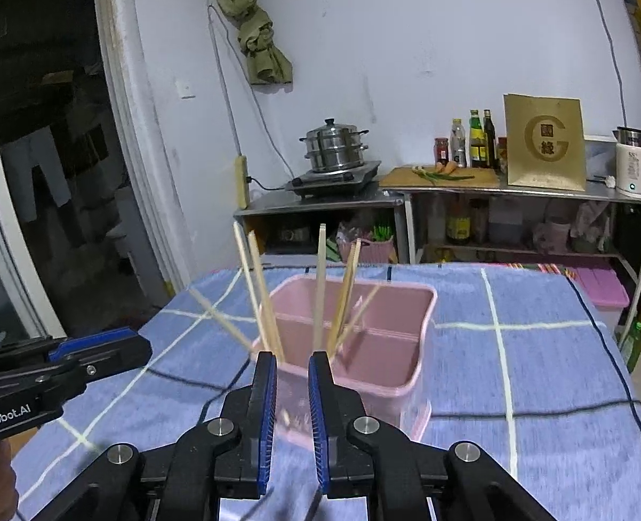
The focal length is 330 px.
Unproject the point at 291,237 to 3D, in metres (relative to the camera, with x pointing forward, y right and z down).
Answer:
(1.515, -0.134, -0.109)

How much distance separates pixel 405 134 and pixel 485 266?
44.27 inches

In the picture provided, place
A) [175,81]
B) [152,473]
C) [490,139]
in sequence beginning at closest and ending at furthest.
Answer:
[152,473], [175,81], [490,139]

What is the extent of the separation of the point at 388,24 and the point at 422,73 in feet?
0.962

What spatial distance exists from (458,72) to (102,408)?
1667mm

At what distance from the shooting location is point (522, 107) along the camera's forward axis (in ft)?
2.711

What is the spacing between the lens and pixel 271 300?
0.304m

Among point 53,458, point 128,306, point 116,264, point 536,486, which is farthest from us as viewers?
point 116,264

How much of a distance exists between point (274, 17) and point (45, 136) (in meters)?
2.031

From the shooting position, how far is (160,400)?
1.203 ft

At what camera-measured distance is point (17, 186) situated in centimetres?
166.3

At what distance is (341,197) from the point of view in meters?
1.247

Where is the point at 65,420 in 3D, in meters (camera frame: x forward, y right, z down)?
(0.330, -0.370, 0.233)

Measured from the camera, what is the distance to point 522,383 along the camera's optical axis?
0.975ft

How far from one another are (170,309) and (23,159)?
242.8 cm

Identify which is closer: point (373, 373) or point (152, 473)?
point (152, 473)

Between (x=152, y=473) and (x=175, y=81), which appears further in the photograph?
(x=175, y=81)

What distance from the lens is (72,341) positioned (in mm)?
150

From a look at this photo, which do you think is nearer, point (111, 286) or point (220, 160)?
point (220, 160)

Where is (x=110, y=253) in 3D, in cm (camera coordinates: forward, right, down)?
(288.7, -214.8, -10.0)

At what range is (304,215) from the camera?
1.512 m

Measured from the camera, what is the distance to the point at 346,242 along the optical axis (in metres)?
1.323

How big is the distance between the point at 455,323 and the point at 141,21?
1.400m
